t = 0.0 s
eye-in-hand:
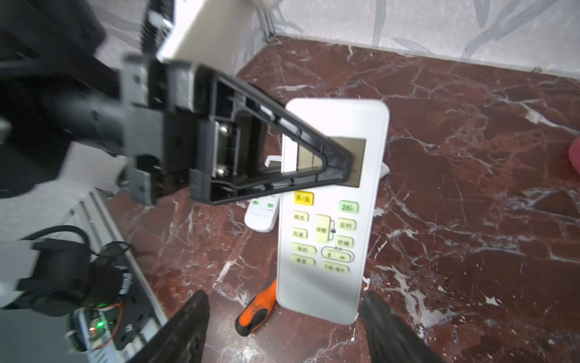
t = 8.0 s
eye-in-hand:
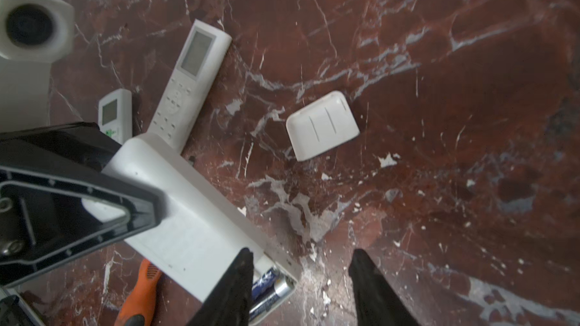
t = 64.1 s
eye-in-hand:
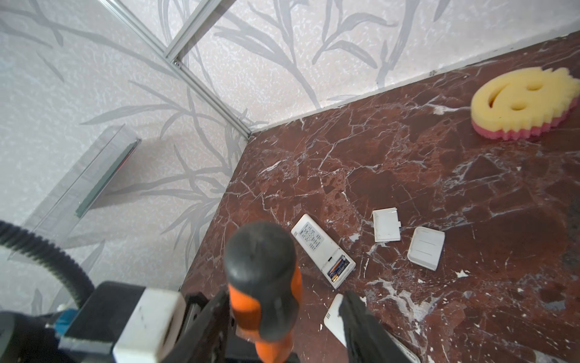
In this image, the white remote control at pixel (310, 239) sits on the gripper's right.
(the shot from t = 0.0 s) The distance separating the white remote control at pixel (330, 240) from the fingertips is 2 in.
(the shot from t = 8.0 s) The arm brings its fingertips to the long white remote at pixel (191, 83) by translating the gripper 4 in left, 1 in up and 7 in forward.
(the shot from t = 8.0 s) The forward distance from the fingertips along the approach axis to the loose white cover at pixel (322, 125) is 4 in.
